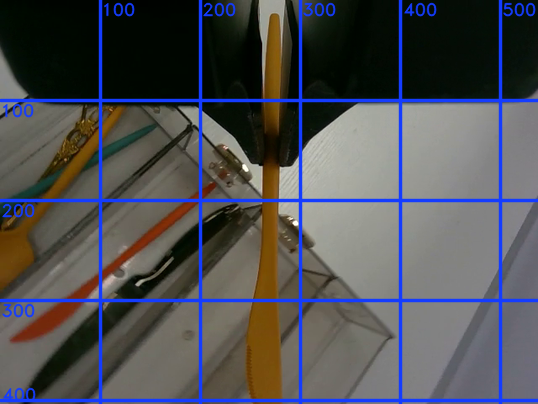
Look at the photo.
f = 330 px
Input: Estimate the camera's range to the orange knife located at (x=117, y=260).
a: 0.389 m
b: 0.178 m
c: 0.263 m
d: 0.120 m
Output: c: 0.263 m
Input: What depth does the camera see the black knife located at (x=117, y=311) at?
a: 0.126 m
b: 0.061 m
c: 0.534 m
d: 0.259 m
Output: d: 0.259 m
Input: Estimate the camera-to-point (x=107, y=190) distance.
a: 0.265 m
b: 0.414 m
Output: a: 0.265 m
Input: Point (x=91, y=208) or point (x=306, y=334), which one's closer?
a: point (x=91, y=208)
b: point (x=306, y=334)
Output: a: point (x=91, y=208)
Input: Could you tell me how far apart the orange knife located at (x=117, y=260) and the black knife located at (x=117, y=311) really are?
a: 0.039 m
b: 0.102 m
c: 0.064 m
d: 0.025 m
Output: a: 0.039 m
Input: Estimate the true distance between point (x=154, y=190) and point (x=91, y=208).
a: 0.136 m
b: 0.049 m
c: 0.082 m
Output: b: 0.049 m
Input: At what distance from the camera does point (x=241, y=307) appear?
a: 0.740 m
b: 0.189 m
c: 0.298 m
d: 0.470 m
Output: c: 0.298 m
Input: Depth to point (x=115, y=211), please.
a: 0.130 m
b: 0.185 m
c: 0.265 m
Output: c: 0.265 m
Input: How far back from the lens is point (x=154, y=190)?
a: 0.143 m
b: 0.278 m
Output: b: 0.278 m
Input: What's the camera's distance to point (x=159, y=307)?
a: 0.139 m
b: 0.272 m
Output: b: 0.272 m
